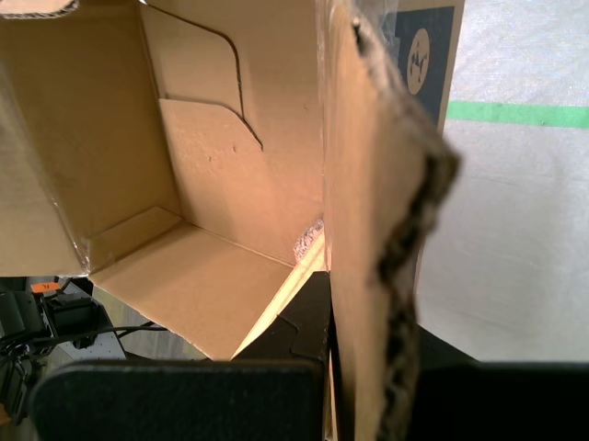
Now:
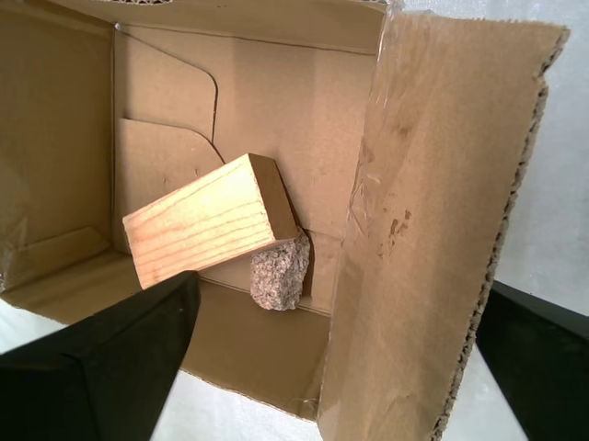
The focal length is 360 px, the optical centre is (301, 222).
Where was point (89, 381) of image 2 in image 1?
on the gripper
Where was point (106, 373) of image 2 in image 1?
on the gripper
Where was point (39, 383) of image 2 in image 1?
on the gripper
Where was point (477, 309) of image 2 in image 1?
on the gripper
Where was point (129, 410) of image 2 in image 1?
on the gripper
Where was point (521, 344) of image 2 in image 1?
on the gripper
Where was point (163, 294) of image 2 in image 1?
on the gripper
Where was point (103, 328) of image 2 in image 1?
on the gripper
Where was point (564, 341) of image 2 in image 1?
on the gripper
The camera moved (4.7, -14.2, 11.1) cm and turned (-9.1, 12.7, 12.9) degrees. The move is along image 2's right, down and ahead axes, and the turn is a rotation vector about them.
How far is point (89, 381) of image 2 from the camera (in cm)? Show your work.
In image 1: it moves with the camera, so can't triangulate
Depth ≈ 5.9 cm
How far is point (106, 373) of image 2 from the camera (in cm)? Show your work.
In image 1: it moves with the camera, so can't triangulate
Depth ≈ 6.3 cm
